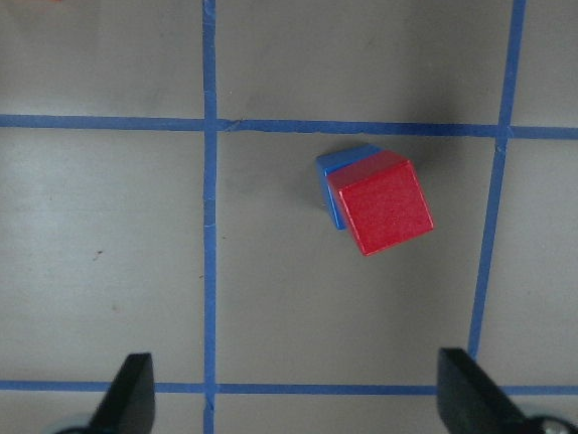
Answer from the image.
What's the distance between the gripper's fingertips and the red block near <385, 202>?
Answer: Around 15.9 centimeters to the red block near <385, 202>.
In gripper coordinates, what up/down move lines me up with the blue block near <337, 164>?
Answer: The gripper should go 5.8 centimeters up.
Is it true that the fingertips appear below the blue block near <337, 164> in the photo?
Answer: Yes.
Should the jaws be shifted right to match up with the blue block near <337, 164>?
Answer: yes
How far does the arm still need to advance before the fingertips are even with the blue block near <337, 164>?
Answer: The blue block near <337, 164> is 18.6 centimeters ahead.
